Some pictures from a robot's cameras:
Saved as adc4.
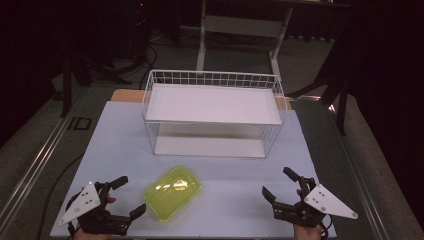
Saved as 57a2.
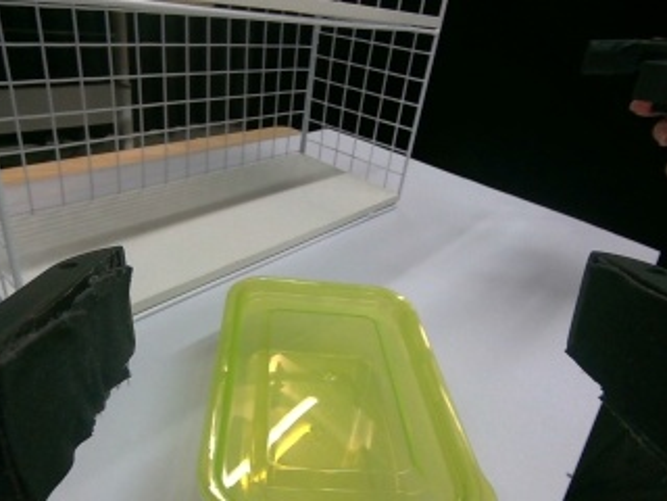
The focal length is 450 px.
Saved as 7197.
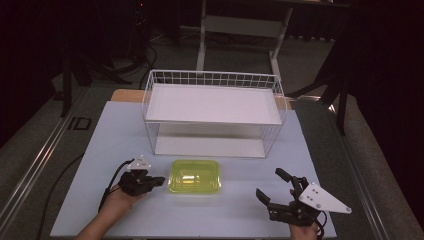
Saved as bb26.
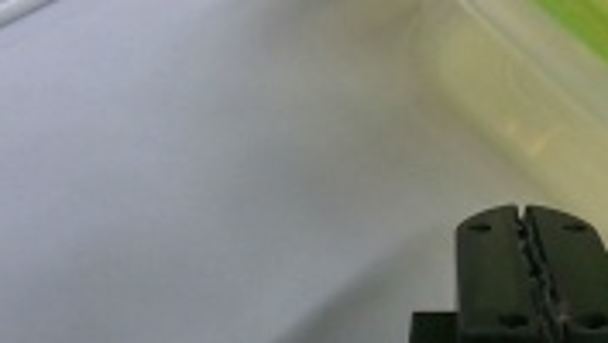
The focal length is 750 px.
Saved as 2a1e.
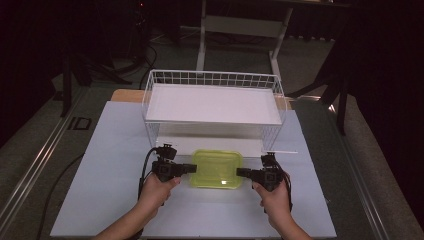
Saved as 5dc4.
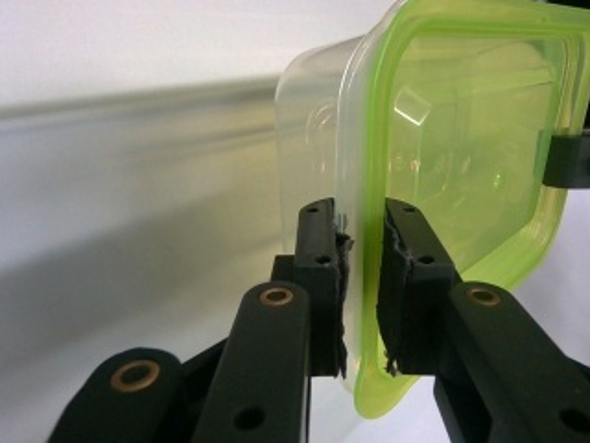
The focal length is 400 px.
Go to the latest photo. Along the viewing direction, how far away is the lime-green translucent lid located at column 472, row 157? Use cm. 18.8
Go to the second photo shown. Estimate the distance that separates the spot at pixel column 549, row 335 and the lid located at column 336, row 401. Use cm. 19.6
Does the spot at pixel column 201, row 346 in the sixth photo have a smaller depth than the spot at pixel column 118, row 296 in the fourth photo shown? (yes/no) No.
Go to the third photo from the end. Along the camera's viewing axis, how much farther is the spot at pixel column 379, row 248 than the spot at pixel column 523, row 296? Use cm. 5.5
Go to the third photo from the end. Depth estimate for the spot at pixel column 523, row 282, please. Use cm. 8.3
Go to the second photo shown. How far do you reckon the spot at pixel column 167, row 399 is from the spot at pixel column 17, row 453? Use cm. 20.5
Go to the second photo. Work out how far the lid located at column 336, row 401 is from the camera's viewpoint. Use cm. 25.6
